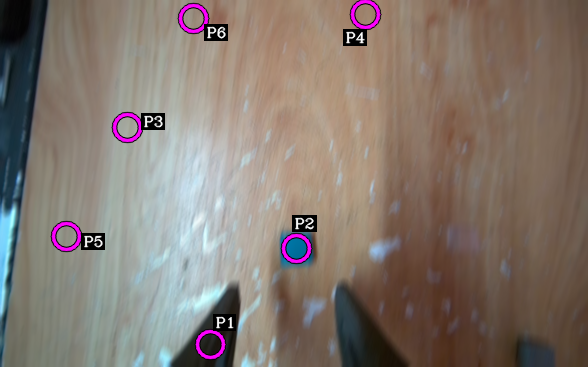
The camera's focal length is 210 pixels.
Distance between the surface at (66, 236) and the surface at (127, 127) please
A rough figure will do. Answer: Approximately 7 centimetres
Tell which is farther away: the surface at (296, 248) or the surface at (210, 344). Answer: The surface at (296, 248)
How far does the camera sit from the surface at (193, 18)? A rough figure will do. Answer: Approximately 14 centimetres
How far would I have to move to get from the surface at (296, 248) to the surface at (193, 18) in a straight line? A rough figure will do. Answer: Approximately 16 centimetres
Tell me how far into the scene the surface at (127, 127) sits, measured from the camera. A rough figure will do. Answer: Approximately 13 centimetres
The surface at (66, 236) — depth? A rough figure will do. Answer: Approximately 13 centimetres
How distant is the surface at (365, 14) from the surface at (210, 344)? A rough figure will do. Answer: Approximately 18 centimetres
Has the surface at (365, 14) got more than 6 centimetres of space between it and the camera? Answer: Yep
